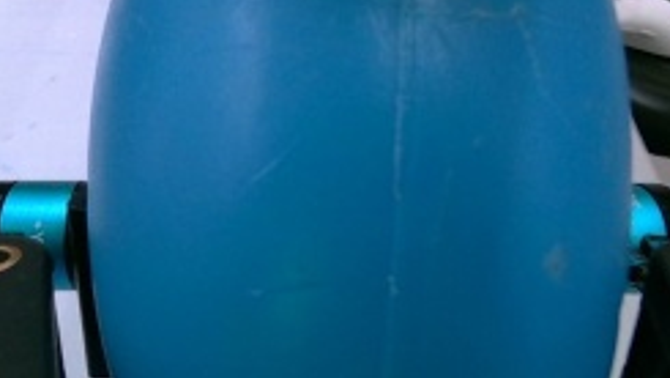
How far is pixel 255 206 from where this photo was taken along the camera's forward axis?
6.3 centimetres

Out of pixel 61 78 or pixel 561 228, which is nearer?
pixel 561 228

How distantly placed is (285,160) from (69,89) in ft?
0.904

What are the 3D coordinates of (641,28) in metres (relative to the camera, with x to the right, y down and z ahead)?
(0.279, -0.148, 0.571)

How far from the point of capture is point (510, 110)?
0.065 meters

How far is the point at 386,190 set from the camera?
63mm

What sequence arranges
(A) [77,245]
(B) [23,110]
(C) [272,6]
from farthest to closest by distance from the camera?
1. (B) [23,110]
2. (A) [77,245]
3. (C) [272,6]

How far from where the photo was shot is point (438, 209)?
64 millimetres

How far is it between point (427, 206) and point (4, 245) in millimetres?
54

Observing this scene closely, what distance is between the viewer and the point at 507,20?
0.065 meters

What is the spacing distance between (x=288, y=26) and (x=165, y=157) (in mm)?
20

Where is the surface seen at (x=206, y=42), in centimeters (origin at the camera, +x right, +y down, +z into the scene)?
(-1.4, -1.6, 6.4)

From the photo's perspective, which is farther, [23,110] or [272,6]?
[23,110]

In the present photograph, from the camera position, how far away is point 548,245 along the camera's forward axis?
0.069 metres

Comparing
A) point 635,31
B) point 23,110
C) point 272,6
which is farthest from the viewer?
point 635,31

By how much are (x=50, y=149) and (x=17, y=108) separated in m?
0.034

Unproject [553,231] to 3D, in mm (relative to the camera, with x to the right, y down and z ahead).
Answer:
(24, 4, 69)

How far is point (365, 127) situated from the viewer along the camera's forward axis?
62 mm

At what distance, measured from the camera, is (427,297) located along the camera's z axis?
0.066 metres

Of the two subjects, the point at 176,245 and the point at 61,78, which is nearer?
the point at 176,245

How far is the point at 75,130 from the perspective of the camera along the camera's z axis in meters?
0.284
